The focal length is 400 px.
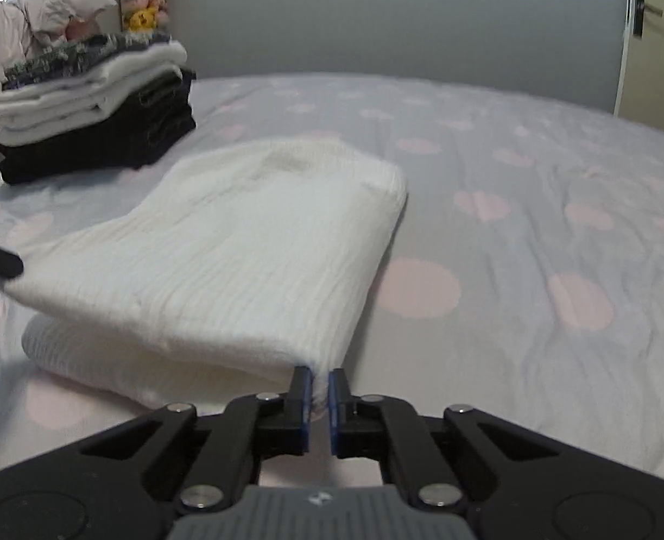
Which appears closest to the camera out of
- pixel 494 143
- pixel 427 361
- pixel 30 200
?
pixel 427 361

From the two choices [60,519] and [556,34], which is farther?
[556,34]

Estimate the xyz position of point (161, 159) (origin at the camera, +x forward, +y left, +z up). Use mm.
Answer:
(548, 248, 163)

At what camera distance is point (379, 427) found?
0.092 metres

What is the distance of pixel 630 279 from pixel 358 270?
10.99 inches

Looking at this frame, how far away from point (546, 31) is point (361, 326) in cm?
190.9

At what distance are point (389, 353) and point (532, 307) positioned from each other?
0.122m

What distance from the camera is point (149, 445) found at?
69 mm

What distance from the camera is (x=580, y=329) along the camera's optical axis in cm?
25.9

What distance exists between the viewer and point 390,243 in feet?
1.143

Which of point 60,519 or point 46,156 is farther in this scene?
point 46,156

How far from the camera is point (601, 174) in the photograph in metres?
0.520

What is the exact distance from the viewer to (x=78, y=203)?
0.442 meters

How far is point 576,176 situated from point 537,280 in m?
0.311

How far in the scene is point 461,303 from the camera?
28.3 cm

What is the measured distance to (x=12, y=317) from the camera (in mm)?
273

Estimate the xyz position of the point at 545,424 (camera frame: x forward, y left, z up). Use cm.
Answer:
(19.7, -12.2, -8.6)
